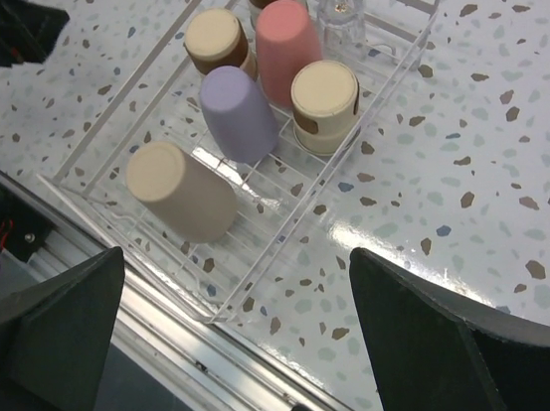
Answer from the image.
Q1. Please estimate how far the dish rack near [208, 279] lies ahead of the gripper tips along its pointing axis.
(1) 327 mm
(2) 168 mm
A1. (2) 168 mm

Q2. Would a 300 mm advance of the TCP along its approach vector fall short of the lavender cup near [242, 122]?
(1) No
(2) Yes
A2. (1) No

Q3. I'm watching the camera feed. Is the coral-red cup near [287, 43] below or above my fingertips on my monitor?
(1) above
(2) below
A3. (1) above

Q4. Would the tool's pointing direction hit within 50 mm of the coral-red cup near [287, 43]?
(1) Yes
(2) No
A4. (2) No

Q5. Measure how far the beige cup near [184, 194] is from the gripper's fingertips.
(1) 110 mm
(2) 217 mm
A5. (2) 217 mm

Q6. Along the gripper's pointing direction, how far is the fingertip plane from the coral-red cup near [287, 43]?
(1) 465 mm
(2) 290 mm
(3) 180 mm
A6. (2) 290 mm

